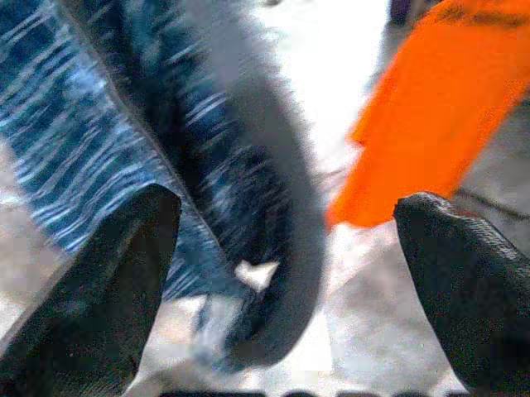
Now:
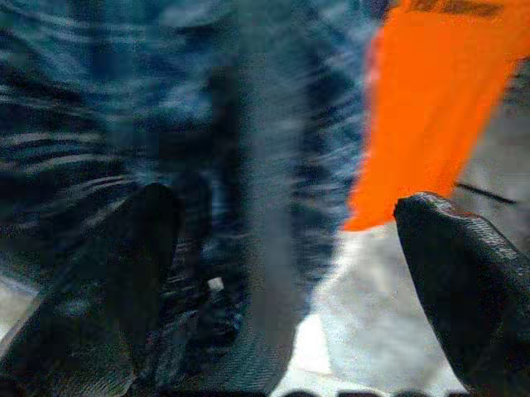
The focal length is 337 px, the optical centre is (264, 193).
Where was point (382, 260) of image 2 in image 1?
[388, 266]
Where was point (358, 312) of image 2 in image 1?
[363, 315]
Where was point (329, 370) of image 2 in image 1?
[330, 371]
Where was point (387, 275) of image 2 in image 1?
[393, 281]
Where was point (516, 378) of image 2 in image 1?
on the gripper
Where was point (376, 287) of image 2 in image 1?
[381, 292]
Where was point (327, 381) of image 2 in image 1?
[328, 382]
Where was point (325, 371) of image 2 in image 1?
[327, 372]
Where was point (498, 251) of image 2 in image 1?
on the gripper
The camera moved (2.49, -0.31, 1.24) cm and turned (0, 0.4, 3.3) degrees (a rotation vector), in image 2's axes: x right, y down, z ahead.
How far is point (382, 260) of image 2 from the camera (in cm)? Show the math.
Same point in image 1: (388, 266)
Lens distortion: small
Corrected for the turn = (388, 266) rotated by (0, -0.4, -3.3) degrees = (389, 259)
Disparity in x = 389 - 382 = 7 px, too small to triangulate
Estimated depth: about 90.2 cm
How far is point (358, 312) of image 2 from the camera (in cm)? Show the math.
Same point in image 1: (363, 315)
Lens distortion: small
Corrected for the turn = (363, 315) rotated by (0, -0.4, -3.3) degrees = (367, 309)
Disparity in x = 367 - 358 = 9 px, too small to triangulate
Estimated depth: about 83.0 cm
